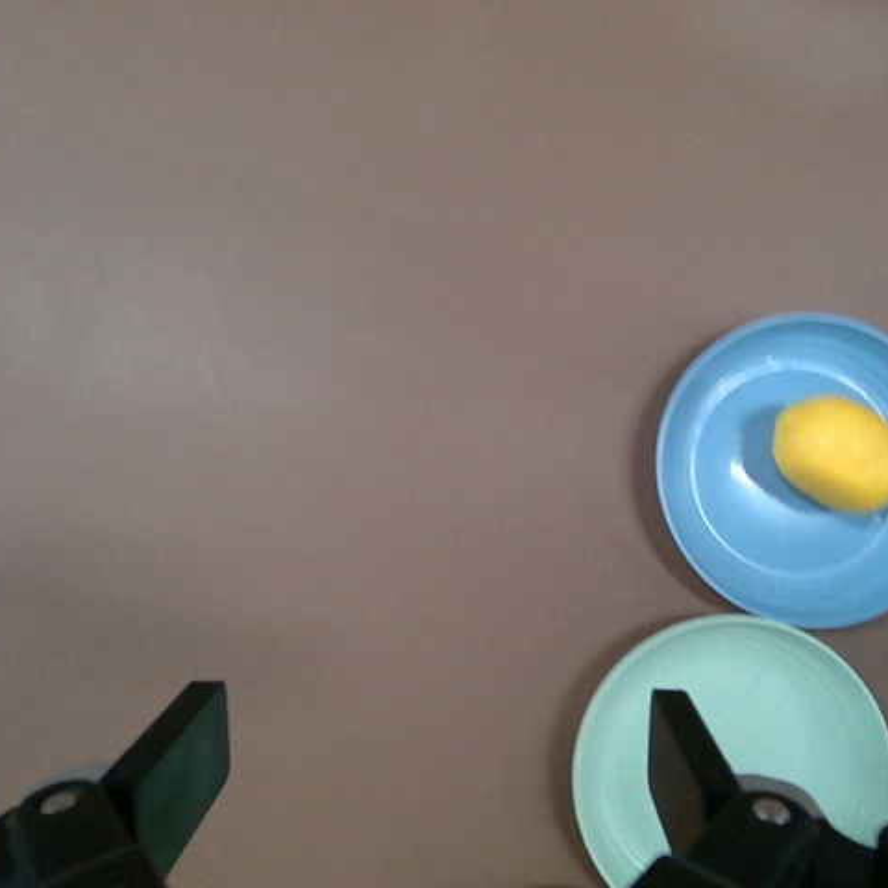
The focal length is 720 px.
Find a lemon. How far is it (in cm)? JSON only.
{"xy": [840, 452], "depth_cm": 41.6}
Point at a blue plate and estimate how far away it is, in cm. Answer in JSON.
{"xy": [703, 500], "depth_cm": 46.2}
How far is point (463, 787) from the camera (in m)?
0.455
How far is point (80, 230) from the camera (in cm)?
47.9
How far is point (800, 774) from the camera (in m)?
0.450
